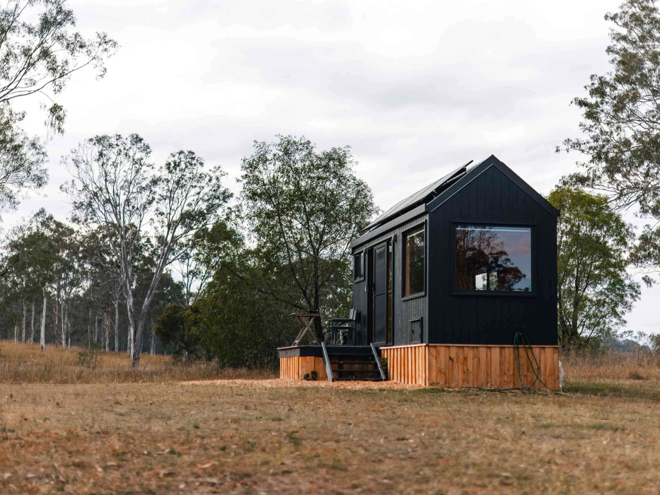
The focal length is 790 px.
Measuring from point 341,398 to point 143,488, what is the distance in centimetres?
566

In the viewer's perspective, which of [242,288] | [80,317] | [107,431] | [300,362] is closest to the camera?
[107,431]

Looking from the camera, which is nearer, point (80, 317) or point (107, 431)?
point (107, 431)

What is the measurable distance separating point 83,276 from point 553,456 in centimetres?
4378

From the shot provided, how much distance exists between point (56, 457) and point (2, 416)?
9.27 ft

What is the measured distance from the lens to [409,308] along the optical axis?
1388 cm

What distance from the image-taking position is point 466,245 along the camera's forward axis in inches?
509

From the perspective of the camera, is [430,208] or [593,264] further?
[593,264]

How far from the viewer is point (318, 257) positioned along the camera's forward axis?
2234 centimetres

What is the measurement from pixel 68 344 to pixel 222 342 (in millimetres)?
35278

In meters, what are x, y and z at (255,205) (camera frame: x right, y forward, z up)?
(-2.00, 21.37, 1.14)

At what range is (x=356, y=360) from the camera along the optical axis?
15.8 metres

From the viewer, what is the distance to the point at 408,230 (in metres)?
14.1

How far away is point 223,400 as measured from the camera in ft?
32.8

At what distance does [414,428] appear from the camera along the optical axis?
704cm

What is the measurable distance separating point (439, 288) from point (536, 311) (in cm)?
167

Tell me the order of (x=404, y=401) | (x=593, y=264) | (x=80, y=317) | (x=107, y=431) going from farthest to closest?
(x=80, y=317), (x=593, y=264), (x=404, y=401), (x=107, y=431)

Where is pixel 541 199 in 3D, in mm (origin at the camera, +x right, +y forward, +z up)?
(3509, 13048, 792)

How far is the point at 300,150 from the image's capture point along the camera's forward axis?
21.2m

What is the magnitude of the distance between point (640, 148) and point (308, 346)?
1658 centimetres

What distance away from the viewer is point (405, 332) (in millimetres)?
14041

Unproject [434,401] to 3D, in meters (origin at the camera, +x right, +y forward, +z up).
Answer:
(1.32, 9.95, -1.94)

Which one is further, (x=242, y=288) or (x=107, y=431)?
(x=242, y=288)
